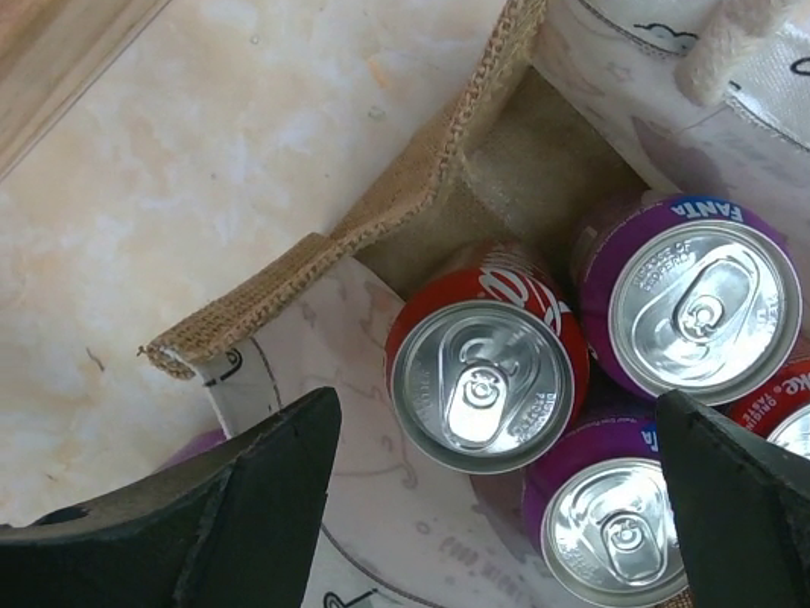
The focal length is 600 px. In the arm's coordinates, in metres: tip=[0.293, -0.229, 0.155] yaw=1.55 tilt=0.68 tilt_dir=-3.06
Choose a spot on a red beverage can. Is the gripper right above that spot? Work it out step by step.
Red beverage can: at (487, 382)
Spot straight below the gripper: (505, 380)
Offset right in the image ~ -0.005 m
Offset up in the image ~ 0.000 m
Image right, in the arm's axes = (cos(yaw), sin(yaw)) = (cos(1.55), sin(1.55)) = (0.021, 1.000)
Image up, in the arm's axes = (-sin(yaw), cos(yaw)) = (-1.000, 0.021)
Move = offset right * image right + offset up * image up = -0.005 * (0.021, 1.000) + 0.000 * (-1.000, 0.021) = (0.000, -0.005) m
New position = tip + move = (0.293, -0.229) + (0.000, -0.005) = (0.293, -0.234) m
Length of the move = sqrt(0.000**2 + (-0.005)**2) = 0.005 m
Lined up (within 0.02 m)? 0.005 < 0.02, so yes
